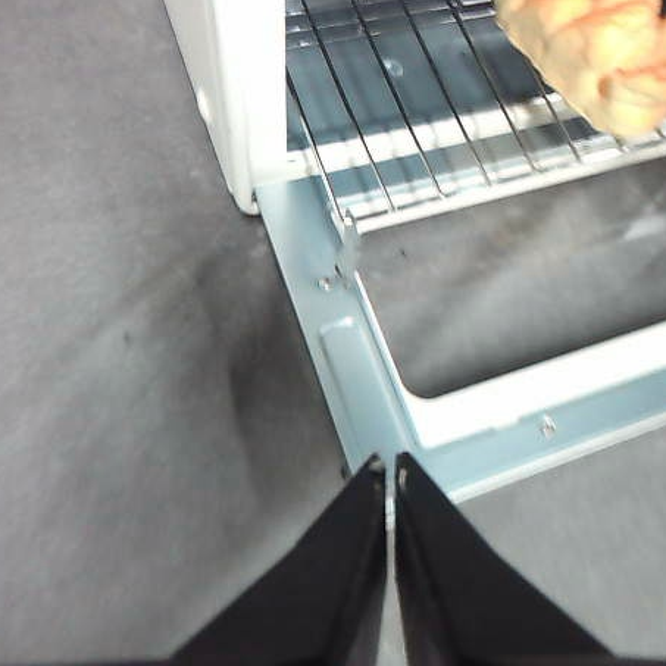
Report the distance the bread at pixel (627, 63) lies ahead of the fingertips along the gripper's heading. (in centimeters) 18.7 centimeters from the fingertips.
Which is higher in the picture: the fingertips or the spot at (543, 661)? In the picture, the fingertips appear higher than the spot at (543, 661).
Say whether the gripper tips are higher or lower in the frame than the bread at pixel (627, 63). The gripper tips are lower in the frame.
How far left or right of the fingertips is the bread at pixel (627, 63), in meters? Best guess: 0.099 meters to the right.
